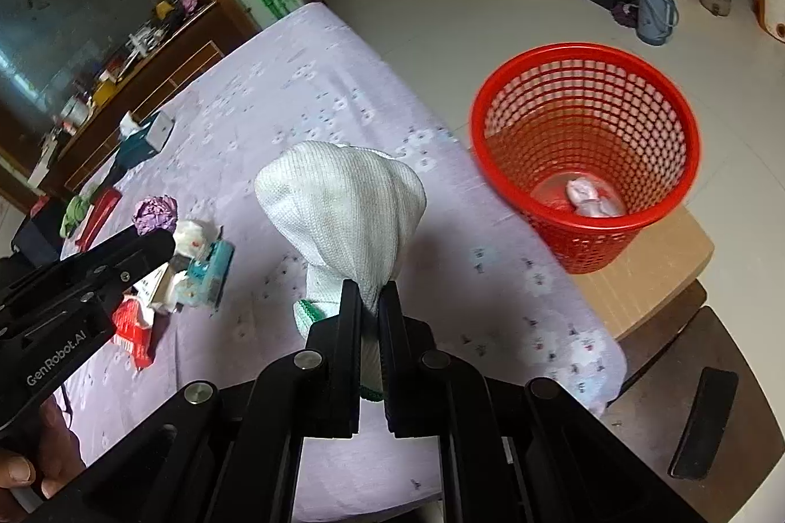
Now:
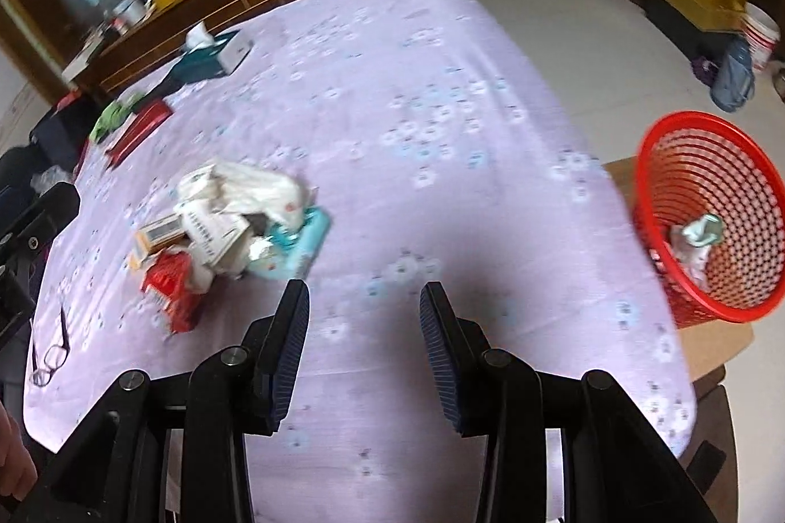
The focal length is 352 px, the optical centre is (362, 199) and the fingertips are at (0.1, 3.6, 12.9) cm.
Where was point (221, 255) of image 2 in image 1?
[153, 293]
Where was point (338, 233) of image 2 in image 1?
[239, 257]
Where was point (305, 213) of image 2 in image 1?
[210, 246]
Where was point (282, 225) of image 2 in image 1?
[194, 260]
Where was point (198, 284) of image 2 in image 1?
[145, 322]
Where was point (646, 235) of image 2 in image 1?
[495, 182]
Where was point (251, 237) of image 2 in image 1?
[173, 275]
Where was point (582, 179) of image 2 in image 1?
[424, 150]
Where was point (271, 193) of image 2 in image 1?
[182, 236]
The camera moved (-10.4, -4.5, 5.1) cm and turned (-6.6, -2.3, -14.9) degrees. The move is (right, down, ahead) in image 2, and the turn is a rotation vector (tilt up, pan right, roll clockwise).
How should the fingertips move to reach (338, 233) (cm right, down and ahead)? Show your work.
In image 1: (239, 257)
Lens distortion: too large to triangulate
Estimated depth: about 32.1 cm
Right of the camera = (x - centre x) * depth / focal length = (338 - 362) * 32.1 / 352 = -2.2 cm
Down from the camera = (y - centre y) * depth / focal length = (233 - 199) * 32.1 / 352 = 3.1 cm
Offset = (right, down, depth) - fingertips = (-2.2, 3.1, 32.1) - (0.1, 3.6, 12.9) = (-2.3, -0.5, 19.2) cm
Between the fingers? no
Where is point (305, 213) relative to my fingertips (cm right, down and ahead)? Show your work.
In image 1: (210, 246)
Lens distortion: too large to triangulate
Estimated depth: about 32.1 cm
Right of the camera = (x - centre x) * depth / focal length = (305 - 362) * 32.1 / 352 = -5.2 cm
Down from the camera = (y - centre y) * depth / focal length = (213 - 199) * 32.1 / 352 = 1.3 cm
Offset = (right, down, depth) - fingertips = (-5.2, 1.3, 32.1) - (0.1, 3.6, 12.9) = (-5.3, -2.3, 19.2) cm
Between the fingers? no
